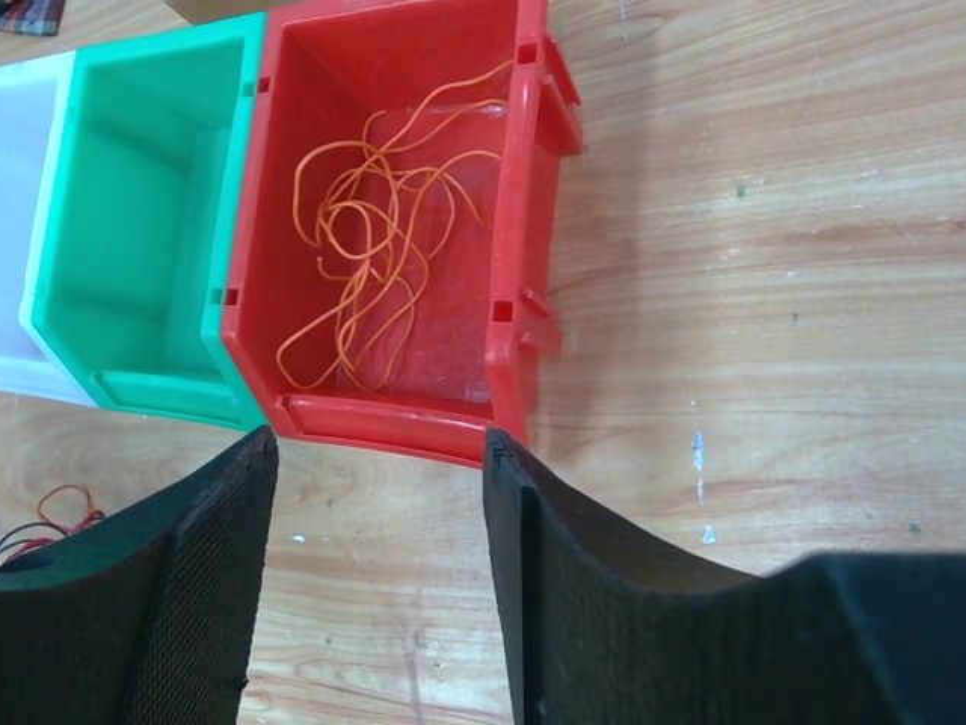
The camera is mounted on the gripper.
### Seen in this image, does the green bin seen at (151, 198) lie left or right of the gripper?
left

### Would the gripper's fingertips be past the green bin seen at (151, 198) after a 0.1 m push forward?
no

